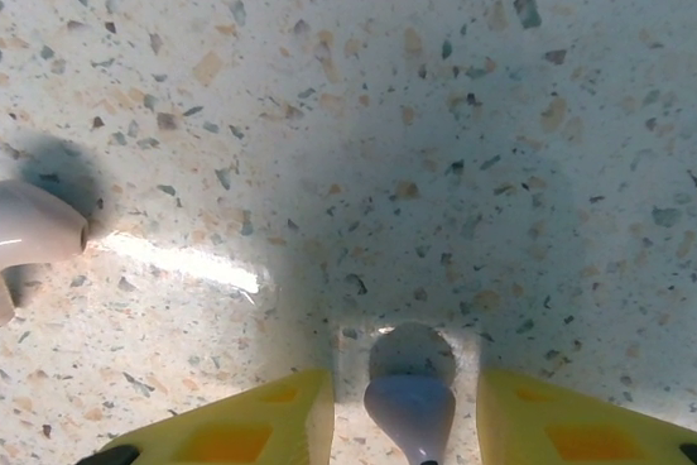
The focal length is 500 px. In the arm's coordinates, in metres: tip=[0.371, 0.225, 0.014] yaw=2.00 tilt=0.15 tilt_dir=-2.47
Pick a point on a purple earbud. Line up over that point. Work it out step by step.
Purple earbud: at (412, 404)
Spot straight below the gripper: (404, 393)
Error right in the image ≈ 0.001 m
Error up in the image ≈ 0.004 m
Image right, in the arm's axes = (cos(yaw), sin(yaw)) = (cos(2.00), sin(2.00)) = (-0.416, 0.909)
Image up, in the arm's axes = (-sin(yaw), cos(yaw)) = (-0.909, -0.416)
Move = error right * image right + error up * image up = 0.001 * (-0.416, 0.909) + 0.004 * (-0.909, -0.416) = (-0.004, -0.001) m
Goal = tip + move = (0.371, 0.225) + (-0.004, -0.001) = (0.367, 0.224) m
Length of the move = sqrt((-0.004)^2 + (-0.001)^2) = 0.004 m
Lined up before moving (within 0.02 m)? 0.004 < 0.02, so yes
